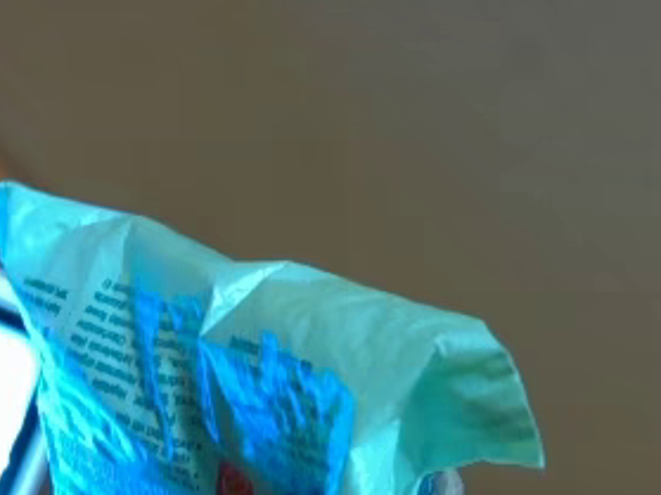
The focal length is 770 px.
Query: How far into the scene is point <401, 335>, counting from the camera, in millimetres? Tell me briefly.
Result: From the lens, point <401, 335> is about 93 millimetres away.
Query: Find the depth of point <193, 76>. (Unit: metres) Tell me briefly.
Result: The distance between the lens and point <193, 76> is 0.276 metres.
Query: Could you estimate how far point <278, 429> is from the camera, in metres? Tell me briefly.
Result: Along the camera's viewing axis, point <278, 429> is 0.093 metres out.
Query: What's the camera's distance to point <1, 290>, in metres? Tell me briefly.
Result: Along the camera's viewing axis, point <1, 290> is 0.195 metres out.
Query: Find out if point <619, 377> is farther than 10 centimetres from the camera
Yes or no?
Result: yes
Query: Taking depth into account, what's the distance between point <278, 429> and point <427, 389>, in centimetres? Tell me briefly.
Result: A string stretched from point <278, 429> to point <427, 389> would measure 1.9 centimetres.
